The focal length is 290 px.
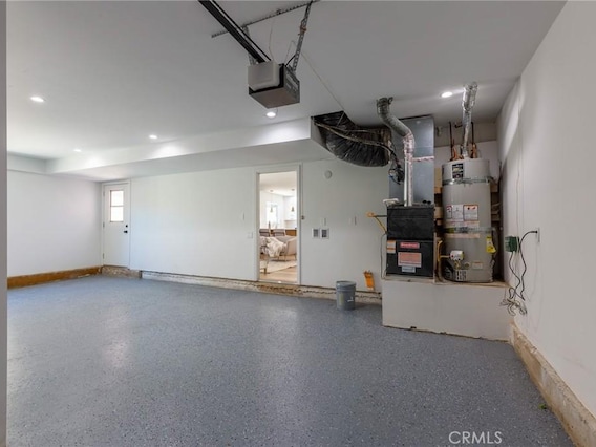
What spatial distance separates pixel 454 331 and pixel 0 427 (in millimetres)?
3503

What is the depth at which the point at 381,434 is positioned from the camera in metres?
1.60

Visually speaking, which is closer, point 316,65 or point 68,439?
point 68,439

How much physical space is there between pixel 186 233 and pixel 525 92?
545cm

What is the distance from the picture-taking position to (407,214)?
10.9 feet

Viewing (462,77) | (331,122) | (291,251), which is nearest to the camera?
(462,77)

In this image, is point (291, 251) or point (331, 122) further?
point (291, 251)

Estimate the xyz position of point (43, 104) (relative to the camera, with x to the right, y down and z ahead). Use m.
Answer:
(-2.76, -1.29, 3.03)

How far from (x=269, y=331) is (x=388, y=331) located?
1.29 metres

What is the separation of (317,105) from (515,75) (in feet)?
5.94

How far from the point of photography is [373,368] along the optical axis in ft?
7.61

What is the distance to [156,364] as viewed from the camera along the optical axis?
7.64ft

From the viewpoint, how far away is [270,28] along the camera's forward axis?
6.43 ft

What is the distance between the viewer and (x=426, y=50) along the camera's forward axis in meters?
2.26

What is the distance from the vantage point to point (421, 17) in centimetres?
189

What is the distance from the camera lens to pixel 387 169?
4.24 metres

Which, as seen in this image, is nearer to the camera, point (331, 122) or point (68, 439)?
point (68, 439)

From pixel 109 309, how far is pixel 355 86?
4161mm

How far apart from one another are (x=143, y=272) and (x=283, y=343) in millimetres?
4706

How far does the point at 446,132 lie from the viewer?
3960 millimetres

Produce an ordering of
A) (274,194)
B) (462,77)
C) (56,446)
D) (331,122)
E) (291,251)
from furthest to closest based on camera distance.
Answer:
(274,194) → (291,251) → (331,122) → (462,77) → (56,446)

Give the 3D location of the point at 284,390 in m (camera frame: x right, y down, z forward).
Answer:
(-0.09, 1.15, 1.99)

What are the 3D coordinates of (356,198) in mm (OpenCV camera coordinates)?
(874, -376, 4435)
